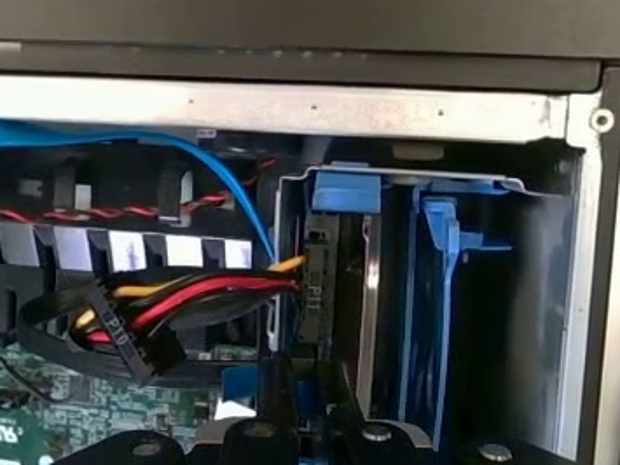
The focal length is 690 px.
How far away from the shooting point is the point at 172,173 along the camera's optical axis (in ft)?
0.726

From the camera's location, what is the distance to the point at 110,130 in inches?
7.27

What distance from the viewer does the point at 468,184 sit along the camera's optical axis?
190 millimetres

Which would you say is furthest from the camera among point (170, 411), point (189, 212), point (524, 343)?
point (170, 411)

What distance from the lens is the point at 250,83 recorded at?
15.7 centimetres

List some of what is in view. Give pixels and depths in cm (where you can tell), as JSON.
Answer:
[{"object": "blue data cable", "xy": [41, 137]}, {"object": "disk", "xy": [341, 292], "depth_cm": 18.1}]

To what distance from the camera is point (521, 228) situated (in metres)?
0.200

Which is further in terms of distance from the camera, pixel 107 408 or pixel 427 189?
pixel 107 408

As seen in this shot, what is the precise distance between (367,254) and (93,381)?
0.660 ft

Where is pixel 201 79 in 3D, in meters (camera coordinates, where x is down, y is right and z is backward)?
(-0.036, -0.025, -0.159)

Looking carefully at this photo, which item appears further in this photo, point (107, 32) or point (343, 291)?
point (343, 291)

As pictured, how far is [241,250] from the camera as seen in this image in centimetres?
23.1

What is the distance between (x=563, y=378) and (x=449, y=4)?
0.288ft

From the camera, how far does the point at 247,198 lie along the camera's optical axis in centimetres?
21.6

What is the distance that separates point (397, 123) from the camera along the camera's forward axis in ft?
0.504

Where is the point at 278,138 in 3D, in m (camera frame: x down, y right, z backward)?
(-0.025, -0.008, -0.181)

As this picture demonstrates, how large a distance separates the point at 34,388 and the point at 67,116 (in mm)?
207
